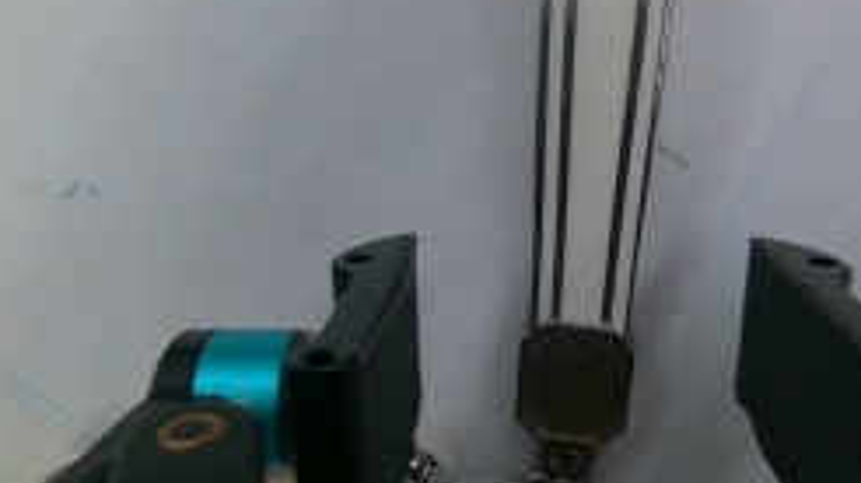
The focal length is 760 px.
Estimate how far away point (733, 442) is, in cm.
11.7
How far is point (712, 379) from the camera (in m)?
0.116
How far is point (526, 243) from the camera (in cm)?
11.8
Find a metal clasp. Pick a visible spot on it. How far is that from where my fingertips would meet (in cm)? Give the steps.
Where the fingertips would meet: pixel (572, 309), depth ≈ 11.4 cm
Metal clasp: pixel (572, 376), depth ≈ 10.9 cm
Ahead = object depth − fingertip depth = 10.9 − 11.4 = -0.5 cm
Right of the fingertips ≈ 0.0 cm
Down from the fingertips ≈ 0.9 cm
Total distance = √(ahead² + right² + down²) = √((-0.5)² + 0.0² + 0.9²) = 1.0 cm
